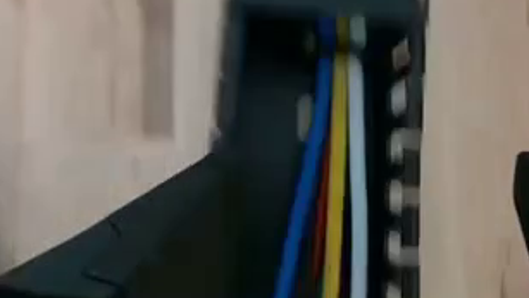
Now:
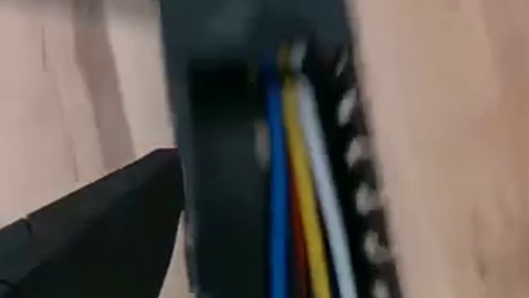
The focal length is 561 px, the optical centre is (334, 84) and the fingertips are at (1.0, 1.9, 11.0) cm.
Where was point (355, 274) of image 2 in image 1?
[369, 271]
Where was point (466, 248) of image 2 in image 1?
[490, 276]
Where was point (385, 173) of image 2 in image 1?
[422, 171]
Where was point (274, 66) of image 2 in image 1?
[333, 38]
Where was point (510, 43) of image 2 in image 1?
out of view
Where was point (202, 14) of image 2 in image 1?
out of view
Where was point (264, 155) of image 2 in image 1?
[304, 124]
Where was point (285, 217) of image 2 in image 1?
[310, 192]
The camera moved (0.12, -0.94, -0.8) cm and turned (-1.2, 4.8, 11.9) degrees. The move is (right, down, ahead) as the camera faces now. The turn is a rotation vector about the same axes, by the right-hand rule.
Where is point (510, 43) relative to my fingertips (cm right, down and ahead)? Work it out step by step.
Match in image 1: out of view, so can't triangulate
Estimated depth ≈ 22.2 cm
Right of the camera = (x - centre x) · depth / focal length = (510 - 334) · 22.2 / 561 = 7.0 cm
Down from the camera = (y - centre y) · depth / focal length = (43 - 84) · 22.2 / 561 = -1.6 cm
Offset = (right, down, depth) - fingertips = (7.0, -1.6, 22.2) - (1.0, 1.9, 11.0) = (6.0, -3.5, 11.2) cm
Would the fingertips close on that exact spot? no
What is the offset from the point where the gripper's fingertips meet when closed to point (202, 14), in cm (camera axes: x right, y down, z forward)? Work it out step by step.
Match in image 1: out of view, so can't triangulate
Estimated depth ≈ 19.3 cm
Right of the camera = (x - centre x) · depth / focal length = (202 - 334) · 19.3 / 561 = -4.5 cm
Down from the camera = (y - centre y) · depth / focal length = (14 - 84) · 19.3 / 561 = -2.4 cm
Offset = (right, down, depth) - fingertips = (-4.5, -2.4, 19.3) - (1.0, 1.9, 11.0) = (-5.5, -4.3, 8.3) cm
Would the fingertips close on that exact spot? no
